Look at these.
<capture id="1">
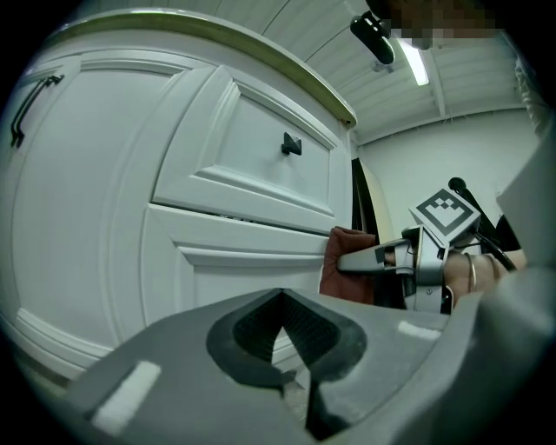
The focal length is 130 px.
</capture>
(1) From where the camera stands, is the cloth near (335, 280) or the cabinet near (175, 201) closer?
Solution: the cabinet
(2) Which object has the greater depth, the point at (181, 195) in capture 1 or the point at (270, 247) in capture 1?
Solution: the point at (270, 247) in capture 1
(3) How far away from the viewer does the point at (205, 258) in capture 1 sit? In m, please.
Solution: 0.116 meters
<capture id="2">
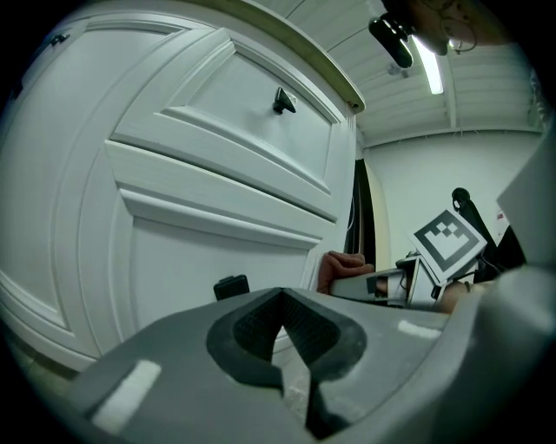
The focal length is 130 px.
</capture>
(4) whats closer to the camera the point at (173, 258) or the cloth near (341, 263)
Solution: the point at (173, 258)
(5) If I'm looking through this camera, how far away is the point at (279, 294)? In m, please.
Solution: 0.098 meters
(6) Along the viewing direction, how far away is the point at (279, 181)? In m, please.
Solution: 0.139 meters
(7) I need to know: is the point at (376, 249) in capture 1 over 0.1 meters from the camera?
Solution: yes
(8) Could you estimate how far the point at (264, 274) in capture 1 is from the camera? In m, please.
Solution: 0.158 meters
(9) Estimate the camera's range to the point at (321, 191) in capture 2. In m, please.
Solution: 0.180 meters
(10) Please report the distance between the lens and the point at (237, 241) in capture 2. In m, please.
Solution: 0.122 meters
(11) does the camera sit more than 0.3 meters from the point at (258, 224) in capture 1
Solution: no
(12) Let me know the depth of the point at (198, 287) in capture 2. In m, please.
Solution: 0.103 meters
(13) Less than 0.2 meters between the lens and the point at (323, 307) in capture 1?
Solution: yes
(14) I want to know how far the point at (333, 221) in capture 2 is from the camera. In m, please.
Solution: 0.206 meters
